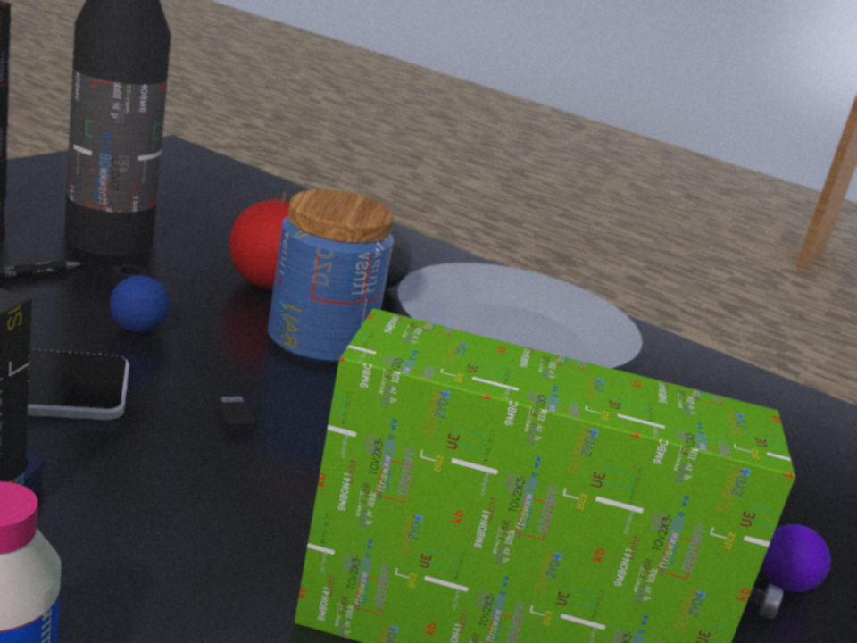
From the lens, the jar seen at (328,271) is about 75.8 cm away.
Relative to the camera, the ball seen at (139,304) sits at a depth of 75.8 cm.
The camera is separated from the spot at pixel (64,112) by 357.4 cm.
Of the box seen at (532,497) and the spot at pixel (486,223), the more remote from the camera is the spot at pixel (486,223).
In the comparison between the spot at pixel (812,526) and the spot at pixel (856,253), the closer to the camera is the spot at pixel (812,526).
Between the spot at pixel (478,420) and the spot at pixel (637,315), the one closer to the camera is the spot at pixel (478,420).
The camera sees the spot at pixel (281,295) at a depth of 78.3 cm.
